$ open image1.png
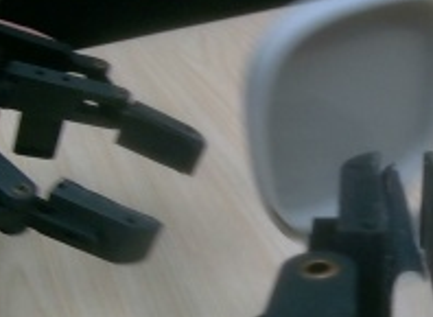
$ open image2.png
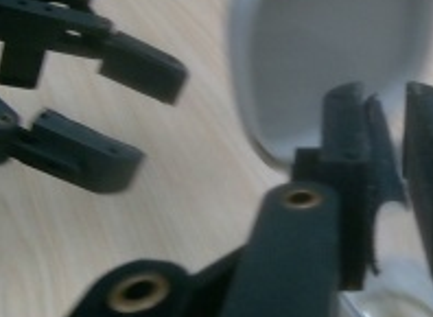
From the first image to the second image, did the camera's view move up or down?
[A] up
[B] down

B

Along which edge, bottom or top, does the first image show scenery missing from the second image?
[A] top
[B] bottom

A

